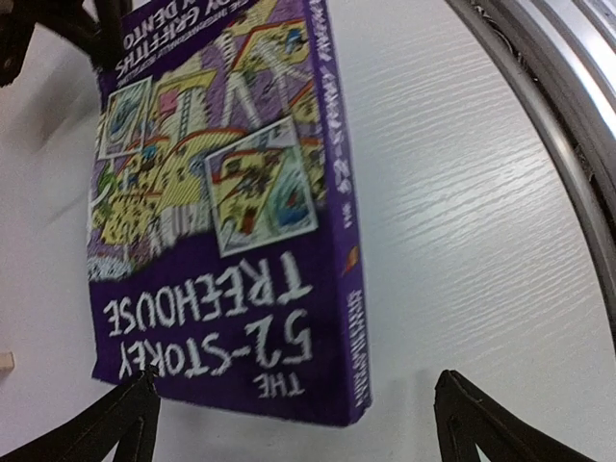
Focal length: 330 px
What lateral and vertical jog brings the TCP onto the line toward the purple book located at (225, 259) (cm)?
Answer:
left: 2.5 centimetres, up: 3.0 centimetres
what is distance of the purple book to the camera
Give it in cm.
Answer:
11.1 centimetres
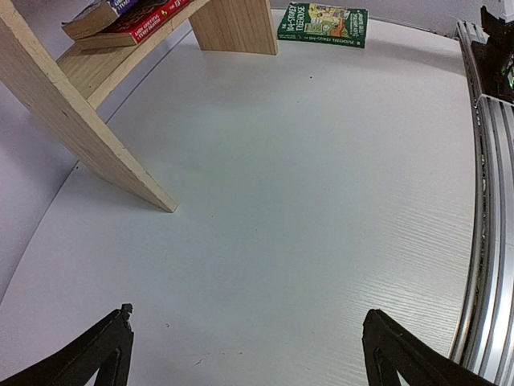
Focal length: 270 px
What lateral and vertical jog brings the TCP onto the line toward the red cover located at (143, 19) (cm)?
Answer:
left: 11.6 centimetres, up: 14.9 centimetres
what is distance of the red cover to the camera
Give it in cm.
Answer:
24.3 centimetres
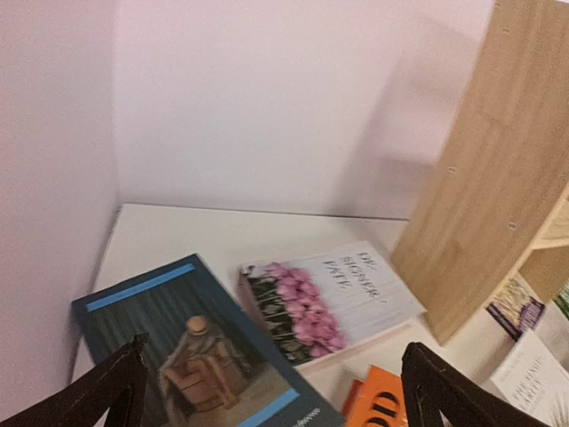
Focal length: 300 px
What lateral and vertical jog brings the TCP onto the line toward the navy book located at (218, 374) (cm)?
Answer:
left: 5.7 centimetres, down: 17.0 centimetres
what is distance of the navy book located at (218, 374) to the camera
Give it in cm.
Answer:
26.1 centimetres
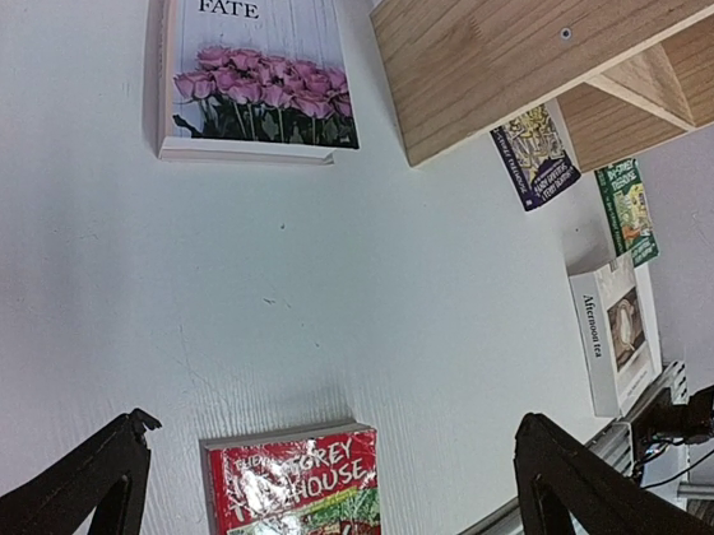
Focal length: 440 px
What lateral and vertical jog brings the TCP onto the line toward the red Treehouse book located at (291, 483) (cm)?
Answer:
left: 3.2 centimetres, down: 20.5 centimetres
what is distance of the flower-cover book located at (254, 79) to the camera
Give it in cm.
Answer:
32.2 centimetres
